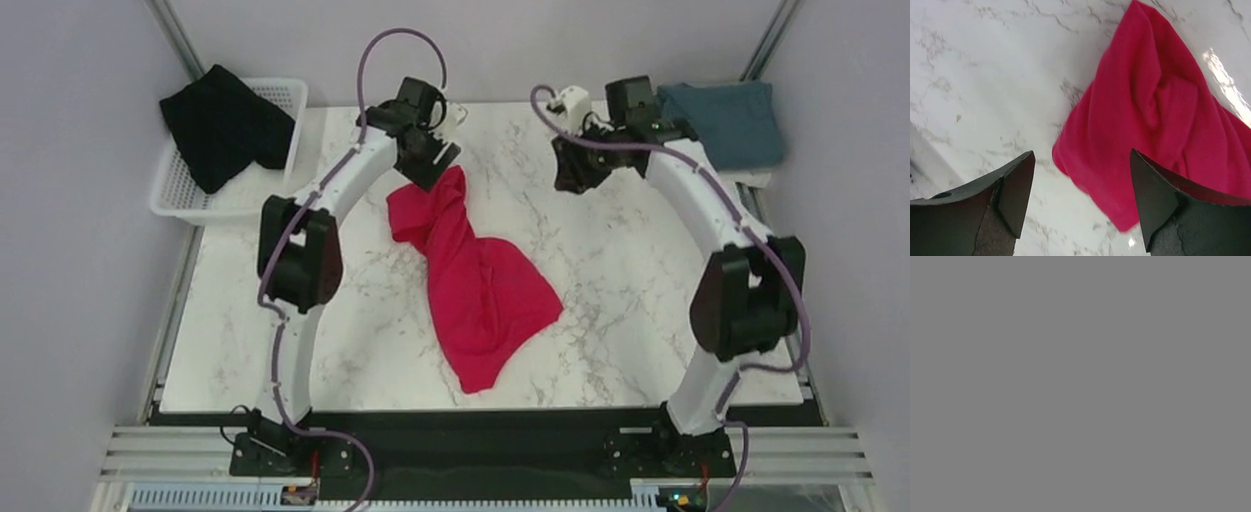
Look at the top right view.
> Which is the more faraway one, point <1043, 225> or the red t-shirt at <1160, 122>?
Point <1043, 225>
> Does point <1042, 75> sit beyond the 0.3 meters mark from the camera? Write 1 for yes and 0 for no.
0
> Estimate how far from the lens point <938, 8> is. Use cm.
Around 21.8 centimeters
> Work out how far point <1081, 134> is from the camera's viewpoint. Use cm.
Around 18.7 centimeters
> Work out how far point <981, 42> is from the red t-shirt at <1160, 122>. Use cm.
Around 20.0 centimeters
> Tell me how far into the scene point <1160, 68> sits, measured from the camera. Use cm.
Around 15.7 centimeters
